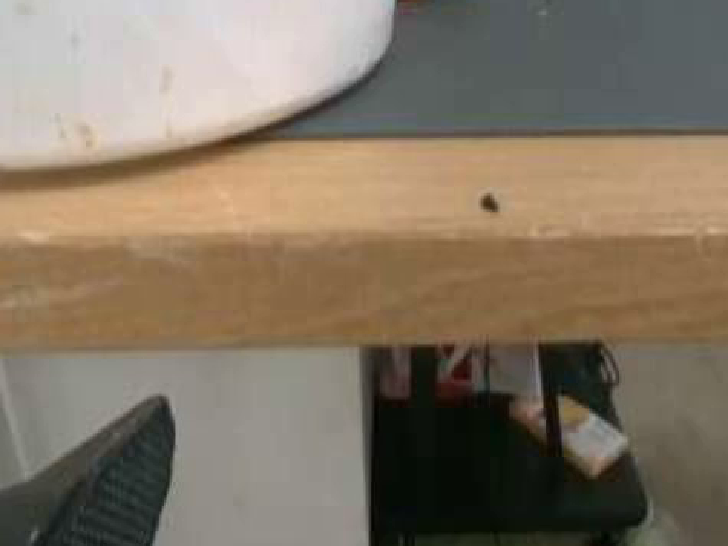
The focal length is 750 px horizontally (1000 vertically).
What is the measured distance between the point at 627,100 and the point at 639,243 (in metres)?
0.072

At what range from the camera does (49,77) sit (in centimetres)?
17.5

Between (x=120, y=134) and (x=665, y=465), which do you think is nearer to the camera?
(x=120, y=134)

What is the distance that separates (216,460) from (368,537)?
23.9cm

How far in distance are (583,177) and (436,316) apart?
48mm

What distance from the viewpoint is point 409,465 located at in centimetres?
125.7

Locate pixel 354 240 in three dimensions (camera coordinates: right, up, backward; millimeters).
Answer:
(-1, 5, -168)

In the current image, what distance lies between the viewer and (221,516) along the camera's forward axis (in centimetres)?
110.2

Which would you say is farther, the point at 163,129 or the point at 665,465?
the point at 665,465

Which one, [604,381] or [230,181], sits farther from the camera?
[604,381]

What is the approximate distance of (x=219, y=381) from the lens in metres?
1.024

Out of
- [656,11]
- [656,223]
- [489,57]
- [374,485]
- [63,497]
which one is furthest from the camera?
[374,485]

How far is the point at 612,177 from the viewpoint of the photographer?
0.606 ft

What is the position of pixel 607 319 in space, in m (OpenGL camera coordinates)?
(0.058, -0.008, -0.171)

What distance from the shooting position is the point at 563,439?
122.9 cm

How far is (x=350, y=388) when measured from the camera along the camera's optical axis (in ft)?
3.326

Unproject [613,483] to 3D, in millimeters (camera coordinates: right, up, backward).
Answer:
(417, -264, -1199)

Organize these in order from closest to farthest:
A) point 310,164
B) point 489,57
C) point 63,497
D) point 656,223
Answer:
point 63,497
point 656,223
point 310,164
point 489,57

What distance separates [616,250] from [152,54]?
112 mm

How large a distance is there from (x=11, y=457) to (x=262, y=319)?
1012mm

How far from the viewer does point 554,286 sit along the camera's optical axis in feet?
0.555

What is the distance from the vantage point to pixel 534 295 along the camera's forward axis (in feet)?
0.557

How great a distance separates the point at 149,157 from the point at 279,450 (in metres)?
0.883
